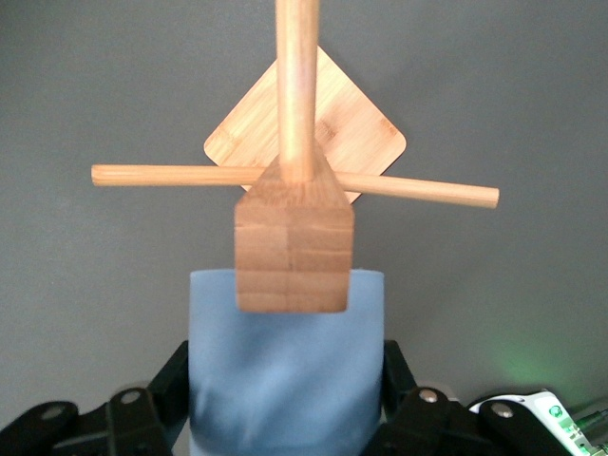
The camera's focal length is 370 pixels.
The actual distance between the cup at (285, 380) and the point at (117, 25) is close to 399 mm.
Of the point at (117, 25) and the cup at (285, 380), the camera is farther from the point at (117, 25).
Between the point at (342, 362) and the point at (571, 142), the greater distance from the camera belongs to the point at (571, 142).
Taking depth into account, the point at (342, 362) and the point at (568, 172) are 427 mm apart.
Out of the point at (177, 333) and the point at (252, 396), closest to the camera is the point at (252, 396).
Between the point at (568, 172) and the point at (183, 403), the one more in the foreground is the point at (183, 403).
The point at (177, 333) and the point at (183, 403) sit about 359 mm from each other.
